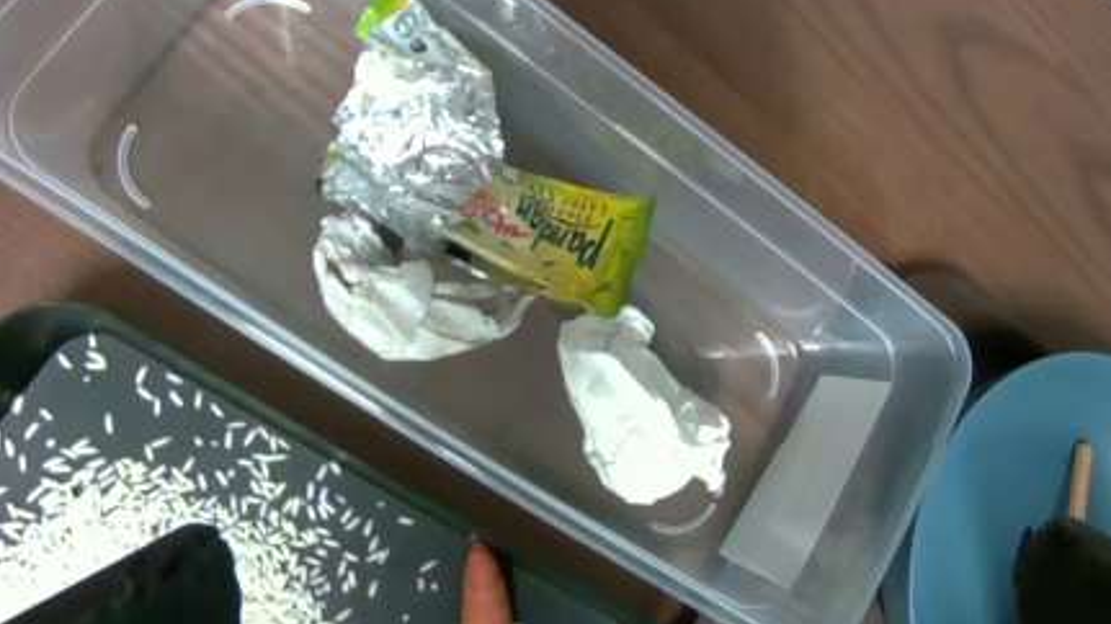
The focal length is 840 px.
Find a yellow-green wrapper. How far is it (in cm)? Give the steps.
Position in the image: (555, 230)
Endpoints: (465, 201), (637, 262)
Apparent span = sqrt((637 - 465)**2 + (262 - 201)**2) = 182 px
Physical span ~ 6.9 cm
Distance from the camera = focal length * physical span / apparent span = 840 * 6.9 / 182 = 31.8 cm
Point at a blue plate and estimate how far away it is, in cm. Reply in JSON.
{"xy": [1071, 398], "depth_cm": 41.6}
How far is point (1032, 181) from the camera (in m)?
0.456
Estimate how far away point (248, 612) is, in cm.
30.7
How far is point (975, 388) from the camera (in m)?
0.426
